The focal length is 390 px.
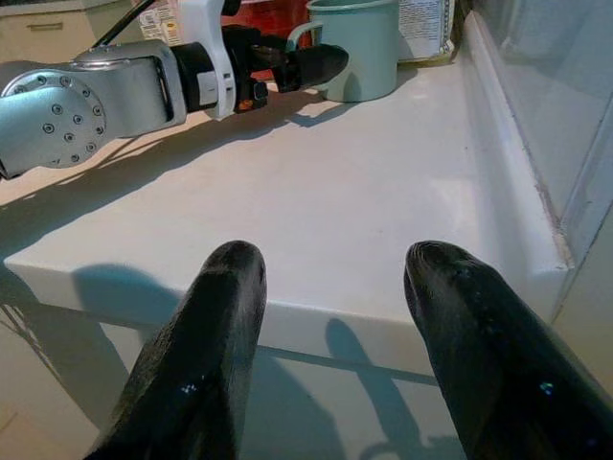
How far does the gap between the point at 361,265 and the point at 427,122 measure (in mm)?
169

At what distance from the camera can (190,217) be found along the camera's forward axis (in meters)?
0.229

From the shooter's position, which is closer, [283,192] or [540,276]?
[540,276]

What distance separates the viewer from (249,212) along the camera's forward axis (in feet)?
0.741

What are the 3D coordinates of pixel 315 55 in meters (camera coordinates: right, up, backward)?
(0.007, 0.129, -0.291)

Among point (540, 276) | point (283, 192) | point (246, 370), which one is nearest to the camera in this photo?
point (246, 370)

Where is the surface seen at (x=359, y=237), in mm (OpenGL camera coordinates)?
(27, -6, -196)

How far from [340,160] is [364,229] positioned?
0.258ft

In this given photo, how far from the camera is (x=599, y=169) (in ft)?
0.346

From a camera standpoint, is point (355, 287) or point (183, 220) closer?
point (355, 287)

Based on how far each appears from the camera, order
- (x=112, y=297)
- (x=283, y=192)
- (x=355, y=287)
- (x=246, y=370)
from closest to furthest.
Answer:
(x=246, y=370), (x=355, y=287), (x=112, y=297), (x=283, y=192)

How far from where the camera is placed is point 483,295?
0.069 meters

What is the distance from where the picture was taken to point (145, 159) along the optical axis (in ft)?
0.987

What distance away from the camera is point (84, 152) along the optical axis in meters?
0.242

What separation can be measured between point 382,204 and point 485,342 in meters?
0.156

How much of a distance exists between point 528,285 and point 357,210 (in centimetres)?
10.2

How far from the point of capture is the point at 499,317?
64 mm

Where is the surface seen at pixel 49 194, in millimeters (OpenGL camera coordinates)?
(-184, 23, -274)

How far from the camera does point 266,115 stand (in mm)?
350

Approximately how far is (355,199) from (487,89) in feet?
0.434

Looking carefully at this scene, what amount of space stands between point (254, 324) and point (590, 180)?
0.337 feet

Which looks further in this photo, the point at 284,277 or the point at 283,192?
the point at 283,192

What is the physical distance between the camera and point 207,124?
1.147ft
